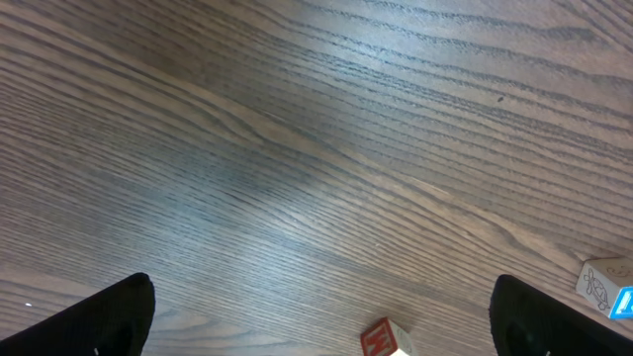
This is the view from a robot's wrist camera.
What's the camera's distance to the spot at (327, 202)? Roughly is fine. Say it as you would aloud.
Two hundred nine millimetres.
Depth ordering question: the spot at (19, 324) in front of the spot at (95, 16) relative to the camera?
No.
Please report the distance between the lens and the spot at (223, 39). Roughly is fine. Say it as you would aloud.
One hundred sixty-six millimetres.
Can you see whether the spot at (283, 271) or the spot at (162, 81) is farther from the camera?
The spot at (283, 271).
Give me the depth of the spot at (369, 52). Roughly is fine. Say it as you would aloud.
One hundred seventy-four millimetres.
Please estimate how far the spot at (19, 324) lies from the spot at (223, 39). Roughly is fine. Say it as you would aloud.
Two hundred fifty millimetres.
